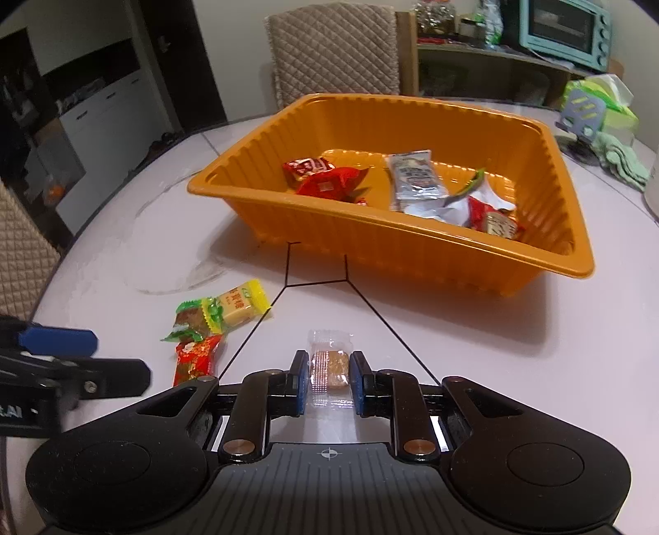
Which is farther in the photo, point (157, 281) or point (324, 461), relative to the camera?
point (157, 281)

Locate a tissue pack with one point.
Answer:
(620, 119)

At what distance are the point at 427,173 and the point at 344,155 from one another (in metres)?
0.12

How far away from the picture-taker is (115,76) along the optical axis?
1.67 m

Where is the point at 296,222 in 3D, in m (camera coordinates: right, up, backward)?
(-0.023, 0.043, -0.212)

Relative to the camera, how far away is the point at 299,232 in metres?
0.23

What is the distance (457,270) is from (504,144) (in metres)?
0.18

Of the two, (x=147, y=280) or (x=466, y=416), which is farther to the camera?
(x=147, y=280)

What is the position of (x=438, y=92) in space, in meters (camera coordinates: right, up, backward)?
(0.449, 0.799, -1.045)

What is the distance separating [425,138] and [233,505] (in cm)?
33.8

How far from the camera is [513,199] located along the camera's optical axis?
250 millimetres

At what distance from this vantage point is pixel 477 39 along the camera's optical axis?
0.67 m

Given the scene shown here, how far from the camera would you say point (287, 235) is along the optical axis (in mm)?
239

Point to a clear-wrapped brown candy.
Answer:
(331, 366)

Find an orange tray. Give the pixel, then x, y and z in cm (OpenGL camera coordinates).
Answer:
(329,230), at (0.0, 3.6, -20.5)

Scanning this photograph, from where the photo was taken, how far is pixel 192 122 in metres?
2.60

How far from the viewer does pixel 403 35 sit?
2.288 feet

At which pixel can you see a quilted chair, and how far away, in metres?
[333, 54], 0.825 metres

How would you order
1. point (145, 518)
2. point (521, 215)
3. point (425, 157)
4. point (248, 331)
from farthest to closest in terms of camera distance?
point (425, 157), point (521, 215), point (248, 331), point (145, 518)

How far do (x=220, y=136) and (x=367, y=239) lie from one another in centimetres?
39.4

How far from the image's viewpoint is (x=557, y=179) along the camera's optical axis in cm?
16.7
